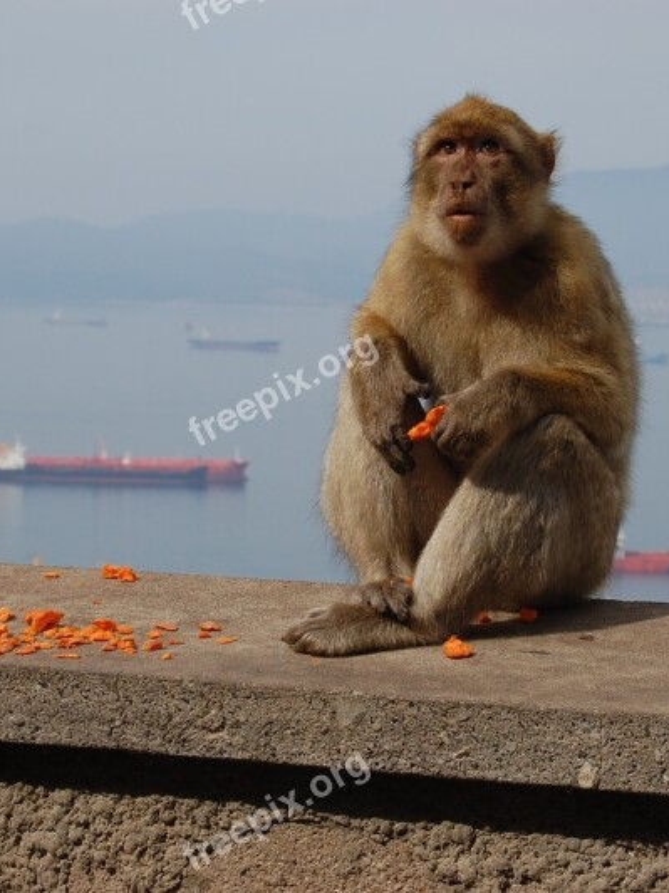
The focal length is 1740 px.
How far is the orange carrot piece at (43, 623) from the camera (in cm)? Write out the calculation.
Edge pixels: (24, 624), (64, 615)
Actual size: about 10.1 cm
Apparent size = sqrt((64 - 24)^2 + (624 - 615)^2) = 41 px
Distance from the camera = focal length * actual size / apparent size = 1740 * 10.1 / 41 = 428.6 cm
